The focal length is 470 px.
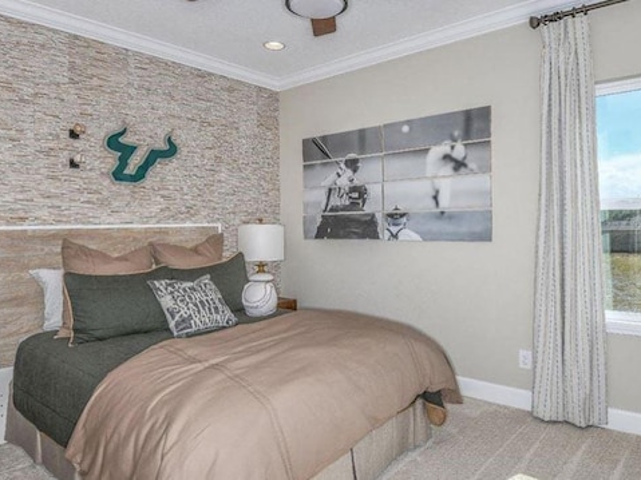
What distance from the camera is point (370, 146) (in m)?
3.94

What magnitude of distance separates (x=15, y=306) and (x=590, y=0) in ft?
13.2

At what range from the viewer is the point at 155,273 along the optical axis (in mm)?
2970

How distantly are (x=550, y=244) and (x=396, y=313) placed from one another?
1324 millimetres

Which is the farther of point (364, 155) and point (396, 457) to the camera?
point (364, 155)

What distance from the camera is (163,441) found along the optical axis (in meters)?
1.57

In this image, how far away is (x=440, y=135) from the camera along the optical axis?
3.52 meters

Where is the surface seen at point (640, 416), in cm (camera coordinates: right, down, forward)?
(190, 105, 279)

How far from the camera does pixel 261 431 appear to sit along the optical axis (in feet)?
5.39

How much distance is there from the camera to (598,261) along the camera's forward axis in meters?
2.82

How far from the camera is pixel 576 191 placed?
9.45 feet

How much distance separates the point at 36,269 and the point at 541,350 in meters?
3.27

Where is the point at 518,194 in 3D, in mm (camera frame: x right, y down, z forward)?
(1349, -310, 3196)

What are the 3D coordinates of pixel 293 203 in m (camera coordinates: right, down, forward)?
(-0.26, -0.35, 4.56)

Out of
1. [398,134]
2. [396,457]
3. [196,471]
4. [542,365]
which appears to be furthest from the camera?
[398,134]

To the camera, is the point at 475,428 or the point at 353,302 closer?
the point at 475,428

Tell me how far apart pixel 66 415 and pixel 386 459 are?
1562 millimetres

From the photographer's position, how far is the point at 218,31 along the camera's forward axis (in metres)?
3.39

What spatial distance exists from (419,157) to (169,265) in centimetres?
204

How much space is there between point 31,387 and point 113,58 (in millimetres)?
2310

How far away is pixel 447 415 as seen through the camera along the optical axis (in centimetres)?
294

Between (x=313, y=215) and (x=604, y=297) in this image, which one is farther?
(x=313, y=215)

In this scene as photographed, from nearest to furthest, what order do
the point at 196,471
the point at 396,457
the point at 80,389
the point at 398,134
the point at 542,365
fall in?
the point at 196,471 < the point at 80,389 < the point at 396,457 < the point at 542,365 < the point at 398,134
